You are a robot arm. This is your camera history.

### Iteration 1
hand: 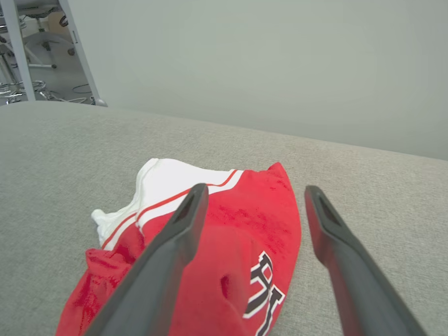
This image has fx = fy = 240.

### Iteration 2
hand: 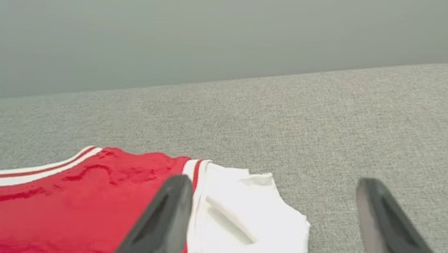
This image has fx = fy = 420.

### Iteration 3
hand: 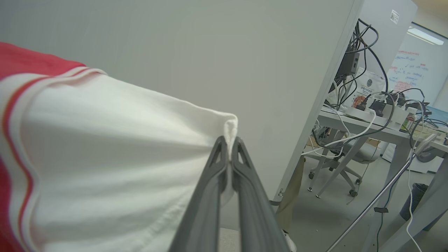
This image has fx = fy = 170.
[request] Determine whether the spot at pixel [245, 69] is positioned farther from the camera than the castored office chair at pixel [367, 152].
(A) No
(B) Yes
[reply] A
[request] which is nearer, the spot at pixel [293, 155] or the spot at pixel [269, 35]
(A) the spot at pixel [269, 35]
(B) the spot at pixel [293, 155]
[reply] A
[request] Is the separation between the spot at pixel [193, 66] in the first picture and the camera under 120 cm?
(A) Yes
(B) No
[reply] A
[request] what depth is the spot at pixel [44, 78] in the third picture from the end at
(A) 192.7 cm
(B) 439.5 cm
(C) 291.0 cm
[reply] A
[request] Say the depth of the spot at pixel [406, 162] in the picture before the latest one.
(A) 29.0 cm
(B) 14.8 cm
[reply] A
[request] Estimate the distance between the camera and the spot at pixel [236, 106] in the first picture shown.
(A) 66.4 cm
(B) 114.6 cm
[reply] A
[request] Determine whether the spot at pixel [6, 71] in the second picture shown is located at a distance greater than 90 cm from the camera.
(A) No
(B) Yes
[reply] A
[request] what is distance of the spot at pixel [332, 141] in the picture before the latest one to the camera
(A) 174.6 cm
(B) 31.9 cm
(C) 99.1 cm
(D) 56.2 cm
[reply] B
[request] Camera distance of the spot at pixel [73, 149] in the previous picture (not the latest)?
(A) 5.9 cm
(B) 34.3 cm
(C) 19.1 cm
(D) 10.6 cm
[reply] B
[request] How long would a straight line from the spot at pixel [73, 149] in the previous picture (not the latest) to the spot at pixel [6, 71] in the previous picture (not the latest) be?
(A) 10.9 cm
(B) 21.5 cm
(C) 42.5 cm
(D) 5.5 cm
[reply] C
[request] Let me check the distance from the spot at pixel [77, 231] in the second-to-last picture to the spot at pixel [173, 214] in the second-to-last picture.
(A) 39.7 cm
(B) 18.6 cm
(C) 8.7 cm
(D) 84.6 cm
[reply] B
